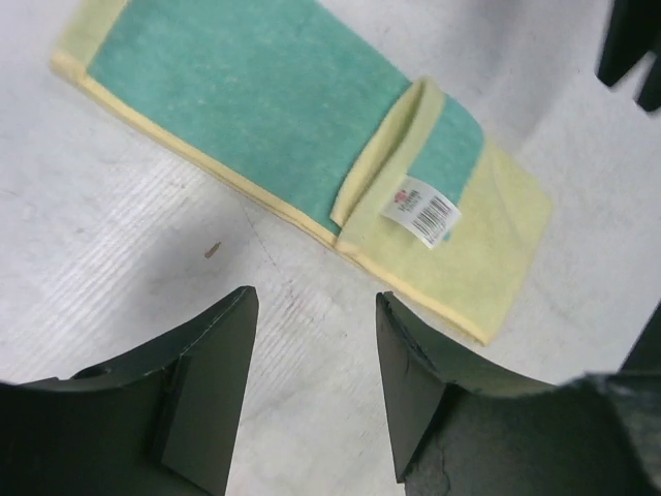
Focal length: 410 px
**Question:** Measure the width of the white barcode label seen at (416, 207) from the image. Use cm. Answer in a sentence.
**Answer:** The width across the white barcode label seen at (416, 207) works out to 4 cm.

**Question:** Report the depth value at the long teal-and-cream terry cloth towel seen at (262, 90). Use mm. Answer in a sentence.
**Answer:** Measured from the camera, the long teal-and-cream terry cloth towel seen at (262, 90) is 251 mm away.

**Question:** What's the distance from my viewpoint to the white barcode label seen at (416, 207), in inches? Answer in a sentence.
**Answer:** Along the camera's viewing axis, the white barcode label seen at (416, 207) is 10 in out.

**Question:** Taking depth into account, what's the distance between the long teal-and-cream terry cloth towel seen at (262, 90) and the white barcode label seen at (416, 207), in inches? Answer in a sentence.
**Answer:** Measured in 3D, the distance from the long teal-and-cream terry cloth towel seen at (262, 90) to the white barcode label seen at (416, 207) is 5 in.

